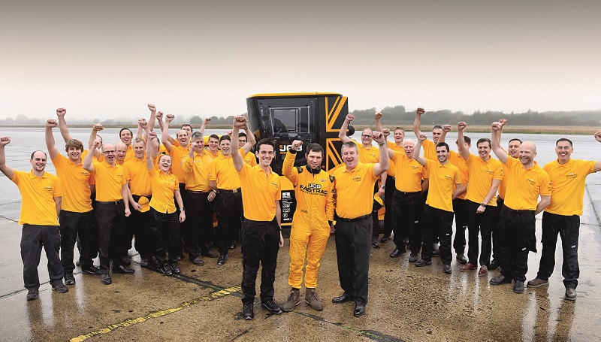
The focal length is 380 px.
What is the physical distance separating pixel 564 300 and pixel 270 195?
3725mm

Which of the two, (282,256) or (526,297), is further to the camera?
(282,256)

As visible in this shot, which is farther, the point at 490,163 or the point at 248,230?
the point at 490,163

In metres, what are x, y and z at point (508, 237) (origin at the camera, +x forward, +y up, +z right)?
(4.89, -0.86, 2.67)

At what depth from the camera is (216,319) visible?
3.98 meters

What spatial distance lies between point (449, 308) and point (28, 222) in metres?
4.96

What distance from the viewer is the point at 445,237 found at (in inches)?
216

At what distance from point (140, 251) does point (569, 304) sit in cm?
566

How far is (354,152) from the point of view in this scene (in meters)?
4.23

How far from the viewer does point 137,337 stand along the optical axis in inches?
143

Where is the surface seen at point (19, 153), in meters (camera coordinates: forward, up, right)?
(23.77, 1.08, -17.58)

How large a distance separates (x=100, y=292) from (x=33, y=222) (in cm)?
113

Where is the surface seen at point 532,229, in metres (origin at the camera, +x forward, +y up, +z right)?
(4.66, -0.72, 2.84)

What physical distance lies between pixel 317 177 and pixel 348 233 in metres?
0.73

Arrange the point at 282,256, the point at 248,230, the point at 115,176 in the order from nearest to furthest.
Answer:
the point at 248,230, the point at 115,176, the point at 282,256

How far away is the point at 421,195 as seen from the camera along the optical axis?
614 cm

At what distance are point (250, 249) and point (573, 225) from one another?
152 inches

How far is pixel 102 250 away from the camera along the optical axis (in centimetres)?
507

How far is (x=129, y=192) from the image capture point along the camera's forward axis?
5.23m

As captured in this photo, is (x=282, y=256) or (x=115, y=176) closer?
(x=115, y=176)

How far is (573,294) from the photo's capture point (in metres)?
4.55

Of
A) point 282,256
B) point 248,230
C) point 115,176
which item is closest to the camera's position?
point 248,230

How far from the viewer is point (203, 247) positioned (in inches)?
240
